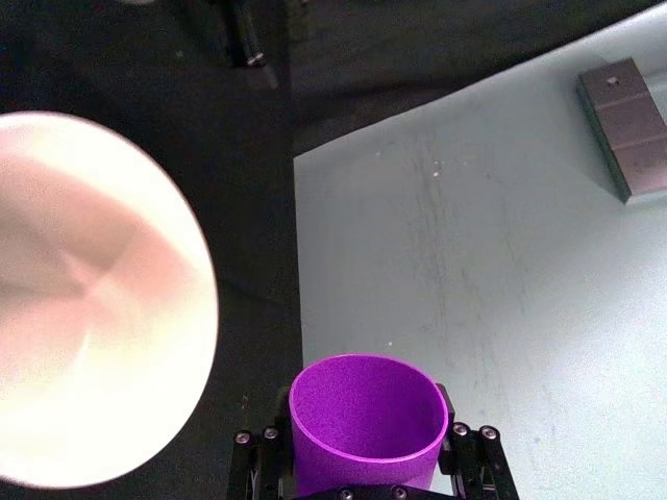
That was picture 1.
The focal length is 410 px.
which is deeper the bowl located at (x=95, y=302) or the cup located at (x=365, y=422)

the bowl

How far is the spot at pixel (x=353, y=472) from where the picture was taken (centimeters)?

approx. 11.3 cm

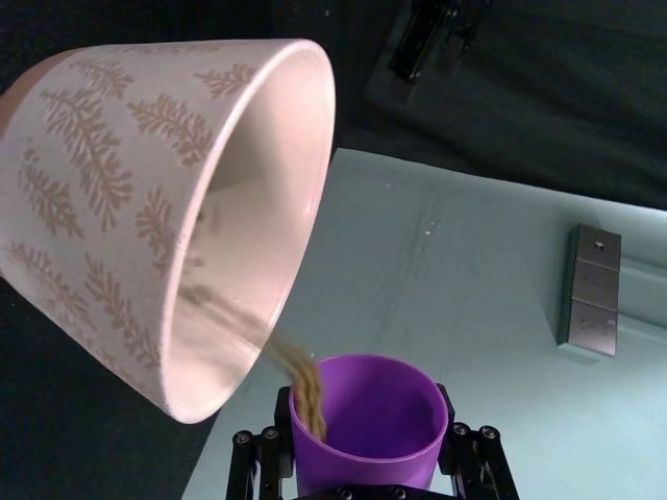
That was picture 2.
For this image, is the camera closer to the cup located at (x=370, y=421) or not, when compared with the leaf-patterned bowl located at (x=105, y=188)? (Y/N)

N

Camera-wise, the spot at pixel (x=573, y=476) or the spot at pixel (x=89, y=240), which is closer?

the spot at pixel (x=89, y=240)

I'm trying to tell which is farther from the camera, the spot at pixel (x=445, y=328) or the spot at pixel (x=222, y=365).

the spot at pixel (x=445, y=328)

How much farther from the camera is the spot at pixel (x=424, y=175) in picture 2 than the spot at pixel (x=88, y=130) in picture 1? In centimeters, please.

77.7 cm

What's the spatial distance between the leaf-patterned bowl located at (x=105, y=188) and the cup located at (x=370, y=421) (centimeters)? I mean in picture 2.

approx. 12.4 cm

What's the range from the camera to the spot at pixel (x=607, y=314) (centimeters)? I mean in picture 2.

approx. 77.4 cm

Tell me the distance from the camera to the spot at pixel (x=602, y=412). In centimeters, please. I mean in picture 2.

approx. 73.3 cm

